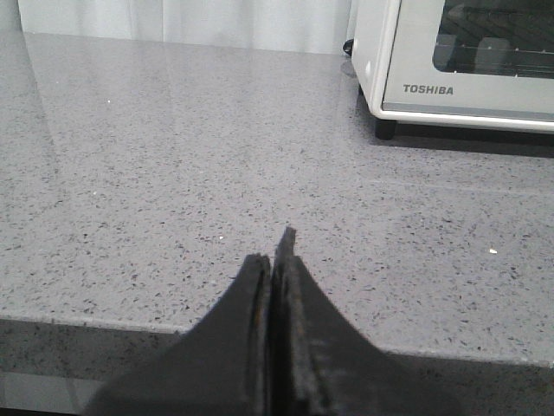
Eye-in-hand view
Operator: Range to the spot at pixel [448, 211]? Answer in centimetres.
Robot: 28.6
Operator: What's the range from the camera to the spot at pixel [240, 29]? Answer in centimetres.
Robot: 73.4
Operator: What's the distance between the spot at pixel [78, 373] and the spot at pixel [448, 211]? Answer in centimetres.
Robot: 23.6
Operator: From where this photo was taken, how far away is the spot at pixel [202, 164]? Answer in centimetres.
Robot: 33.4
